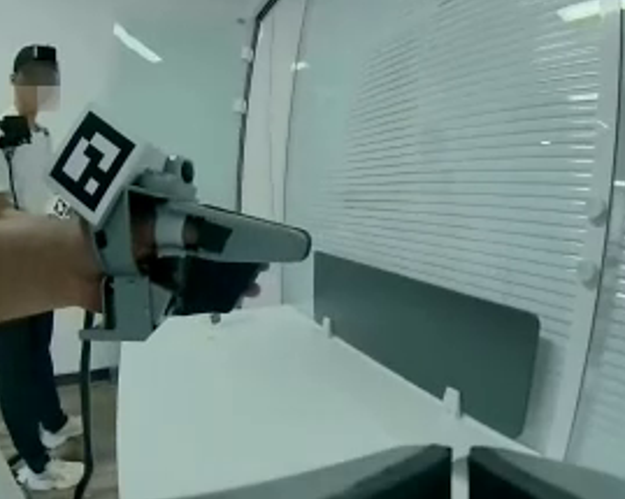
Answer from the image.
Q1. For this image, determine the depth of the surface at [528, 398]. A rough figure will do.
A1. 46 centimeters

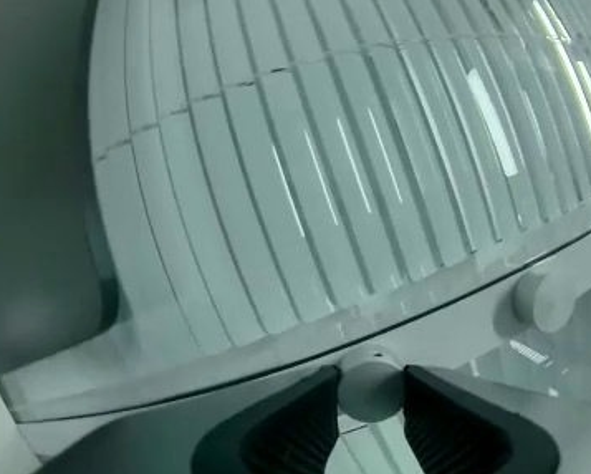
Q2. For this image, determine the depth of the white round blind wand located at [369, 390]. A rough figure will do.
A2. 10 centimeters

